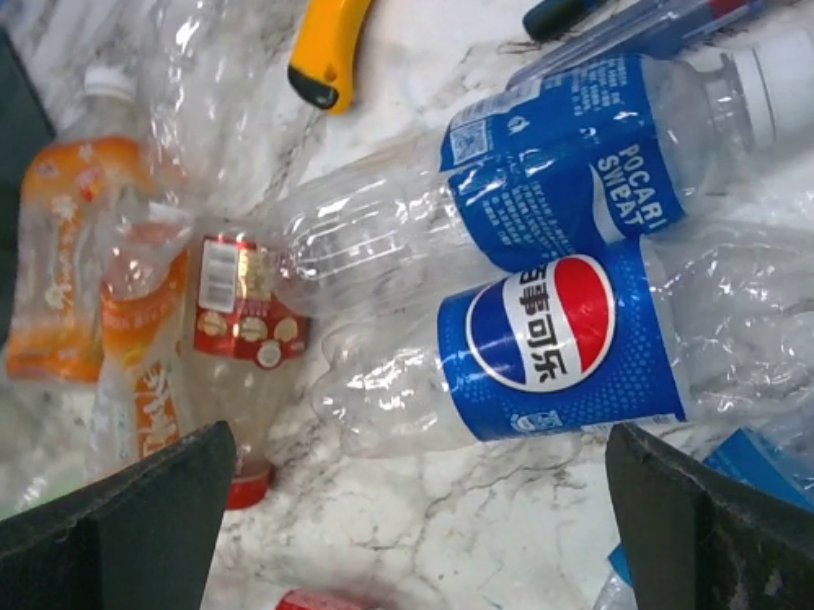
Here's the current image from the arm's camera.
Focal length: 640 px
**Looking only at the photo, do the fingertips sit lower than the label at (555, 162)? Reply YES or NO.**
YES.

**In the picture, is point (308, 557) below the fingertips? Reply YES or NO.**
YES.

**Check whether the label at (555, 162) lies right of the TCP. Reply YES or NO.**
YES

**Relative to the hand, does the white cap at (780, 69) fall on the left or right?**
For the white cap at (780, 69), it's right.

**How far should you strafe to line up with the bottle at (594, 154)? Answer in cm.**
That's 5.3 cm right.

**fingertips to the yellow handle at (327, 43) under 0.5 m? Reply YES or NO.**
YES

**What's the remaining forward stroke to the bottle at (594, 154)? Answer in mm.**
The bottle at (594, 154): 93 mm.

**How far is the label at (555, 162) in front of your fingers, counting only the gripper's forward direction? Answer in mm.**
95 mm.

